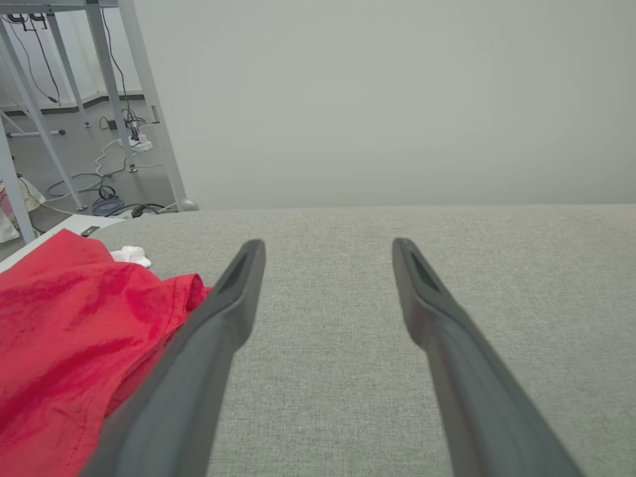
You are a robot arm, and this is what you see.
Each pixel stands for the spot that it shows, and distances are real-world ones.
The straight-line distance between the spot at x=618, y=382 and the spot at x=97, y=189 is 167.7 cm.
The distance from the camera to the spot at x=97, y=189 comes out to 137.6 cm.
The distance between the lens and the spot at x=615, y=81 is 54.1 cm.
